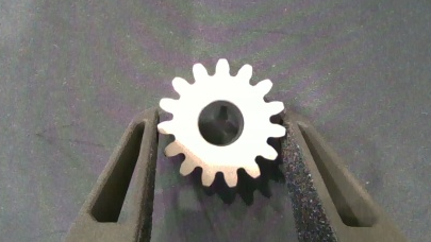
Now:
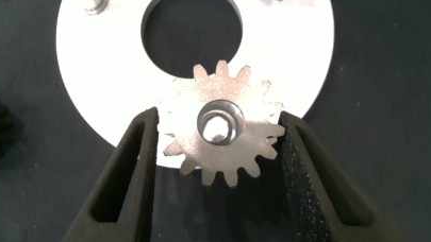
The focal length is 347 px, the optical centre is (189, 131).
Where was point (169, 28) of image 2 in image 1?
out of view
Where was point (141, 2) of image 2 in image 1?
out of view
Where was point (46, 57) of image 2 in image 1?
out of view
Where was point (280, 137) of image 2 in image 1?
on the gripper
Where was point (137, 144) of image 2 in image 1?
on the gripper
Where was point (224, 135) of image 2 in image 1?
moved
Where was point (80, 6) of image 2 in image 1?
out of view
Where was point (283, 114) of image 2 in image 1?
on the gripper
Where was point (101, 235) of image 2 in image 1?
on the gripper
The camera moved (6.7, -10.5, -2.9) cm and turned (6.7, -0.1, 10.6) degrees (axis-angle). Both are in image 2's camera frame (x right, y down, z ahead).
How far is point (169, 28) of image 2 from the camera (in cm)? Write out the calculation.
Same point in image 1: out of view, so can't triangulate
Depth: about 17.8 cm
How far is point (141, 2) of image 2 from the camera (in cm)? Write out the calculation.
Same point in image 1: out of view, so can't triangulate
Depth: about 17.3 cm
